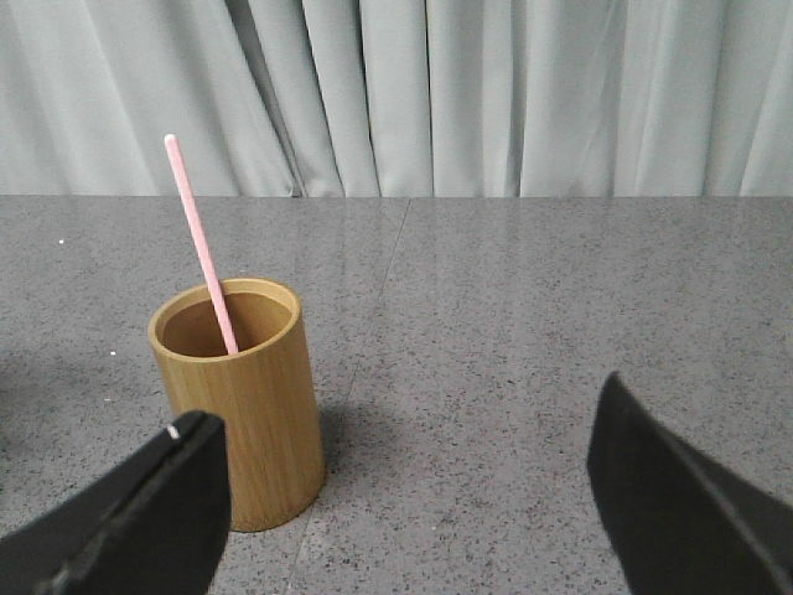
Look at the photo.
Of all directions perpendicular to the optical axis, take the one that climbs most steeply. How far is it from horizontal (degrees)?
58
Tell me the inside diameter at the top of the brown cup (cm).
8
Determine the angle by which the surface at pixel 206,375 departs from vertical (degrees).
1
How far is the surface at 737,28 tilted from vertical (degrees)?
1
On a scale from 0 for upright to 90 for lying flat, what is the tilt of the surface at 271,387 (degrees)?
1
